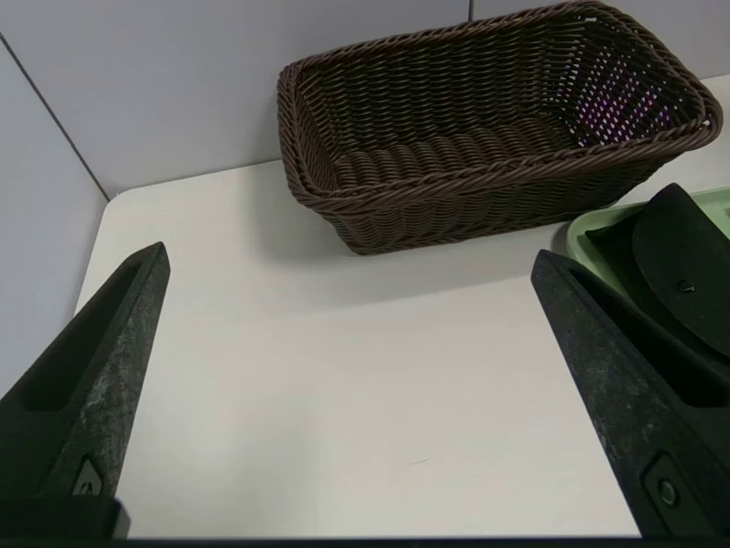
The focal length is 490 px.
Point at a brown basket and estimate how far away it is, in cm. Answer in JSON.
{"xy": [480, 128], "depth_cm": 49.0}
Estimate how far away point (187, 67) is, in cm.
45.3
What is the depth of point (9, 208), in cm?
39.8
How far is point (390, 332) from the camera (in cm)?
37.6
